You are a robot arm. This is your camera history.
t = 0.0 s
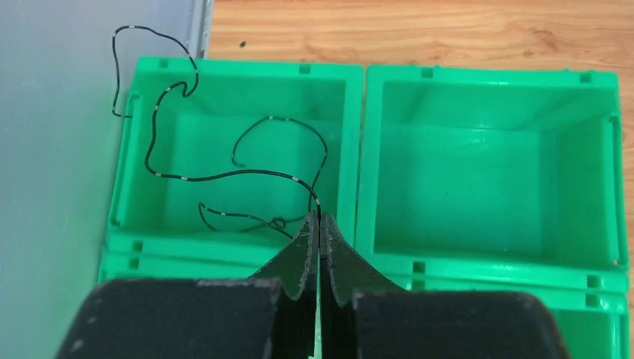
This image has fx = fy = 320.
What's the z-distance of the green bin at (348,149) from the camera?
~18.4 centimetres
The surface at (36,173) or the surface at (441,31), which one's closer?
the surface at (36,173)
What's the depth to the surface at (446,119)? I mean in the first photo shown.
~24.3 centimetres
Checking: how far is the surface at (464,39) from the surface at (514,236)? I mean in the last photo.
~16.6 centimetres
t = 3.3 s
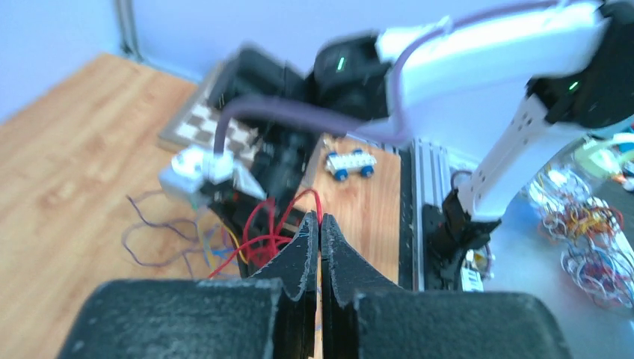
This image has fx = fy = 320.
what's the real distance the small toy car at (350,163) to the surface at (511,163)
~31.5 centimetres
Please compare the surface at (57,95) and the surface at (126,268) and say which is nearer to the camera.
the surface at (126,268)
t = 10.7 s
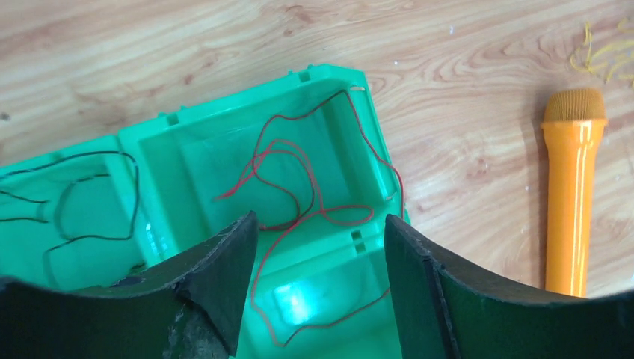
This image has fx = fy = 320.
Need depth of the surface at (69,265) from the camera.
~27.0 centimetres
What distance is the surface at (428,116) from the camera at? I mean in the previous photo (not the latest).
~78.0 centimetres
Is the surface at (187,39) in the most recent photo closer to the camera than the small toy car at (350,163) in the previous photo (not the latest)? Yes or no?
yes
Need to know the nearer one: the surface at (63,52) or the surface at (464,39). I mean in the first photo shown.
the surface at (63,52)
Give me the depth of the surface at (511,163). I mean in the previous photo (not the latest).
~40.6 centimetres
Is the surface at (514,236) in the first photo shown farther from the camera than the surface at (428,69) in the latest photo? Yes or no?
no
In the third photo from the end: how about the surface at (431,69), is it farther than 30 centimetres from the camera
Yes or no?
no
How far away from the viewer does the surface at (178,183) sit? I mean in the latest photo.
~25.1 centimetres
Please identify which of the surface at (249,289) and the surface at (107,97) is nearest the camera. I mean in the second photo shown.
the surface at (249,289)
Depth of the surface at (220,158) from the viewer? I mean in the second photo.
~25.6 centimetres
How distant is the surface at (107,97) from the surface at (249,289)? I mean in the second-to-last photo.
~73.4 centimetres
